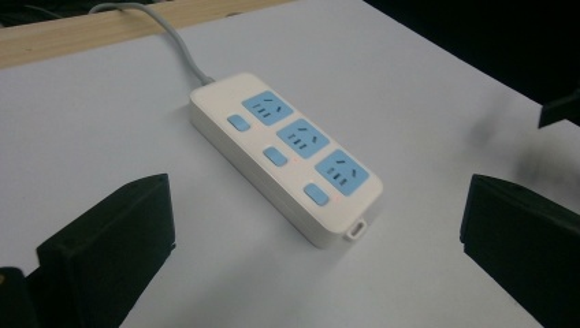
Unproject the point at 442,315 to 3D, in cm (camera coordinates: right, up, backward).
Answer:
(10.9, -10.8, -21.1)

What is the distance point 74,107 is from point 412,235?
30.0 cm

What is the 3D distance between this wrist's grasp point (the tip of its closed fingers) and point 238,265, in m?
0.112

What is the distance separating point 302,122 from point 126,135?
14.4 centimetres

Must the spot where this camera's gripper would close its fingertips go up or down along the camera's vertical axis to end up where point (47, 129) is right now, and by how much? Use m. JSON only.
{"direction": "up", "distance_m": 0.034}

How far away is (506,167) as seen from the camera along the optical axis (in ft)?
1.113

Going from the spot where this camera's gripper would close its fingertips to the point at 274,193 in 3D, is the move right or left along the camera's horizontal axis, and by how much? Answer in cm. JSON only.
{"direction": "left", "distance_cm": 2.1}

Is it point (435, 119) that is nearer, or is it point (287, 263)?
point (287, 263)

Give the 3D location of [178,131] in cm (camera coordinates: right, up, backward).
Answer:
(-9.5, 2.8, -25.3)

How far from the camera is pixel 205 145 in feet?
0.824

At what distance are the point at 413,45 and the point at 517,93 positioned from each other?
17.9 centimetres

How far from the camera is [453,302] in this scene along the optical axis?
220mm

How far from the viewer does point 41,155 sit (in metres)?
0.210

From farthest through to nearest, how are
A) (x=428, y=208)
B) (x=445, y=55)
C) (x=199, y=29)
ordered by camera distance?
(x=445, y=55)
(x=199, y=29)
(x=428, y=208)

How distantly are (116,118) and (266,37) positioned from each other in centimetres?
21.5

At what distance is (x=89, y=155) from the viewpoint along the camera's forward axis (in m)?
0.219

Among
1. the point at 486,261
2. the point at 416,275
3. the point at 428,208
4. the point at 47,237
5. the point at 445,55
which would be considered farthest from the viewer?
the point at 445,55

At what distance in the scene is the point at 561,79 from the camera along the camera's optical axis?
508 mm

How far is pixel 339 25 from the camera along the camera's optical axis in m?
0.452

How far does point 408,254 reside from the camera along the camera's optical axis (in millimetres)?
235

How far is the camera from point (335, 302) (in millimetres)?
198

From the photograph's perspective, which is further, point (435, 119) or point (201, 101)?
point (435, 119)

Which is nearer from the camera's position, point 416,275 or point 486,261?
point 486,261

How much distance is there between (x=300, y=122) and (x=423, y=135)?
0.543 feet

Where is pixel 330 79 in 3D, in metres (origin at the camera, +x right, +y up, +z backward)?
(0.048, 0.102, -0.359)

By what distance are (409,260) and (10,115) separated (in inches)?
12.86

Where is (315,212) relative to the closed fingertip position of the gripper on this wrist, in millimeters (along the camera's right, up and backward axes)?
(8, -26, -91)
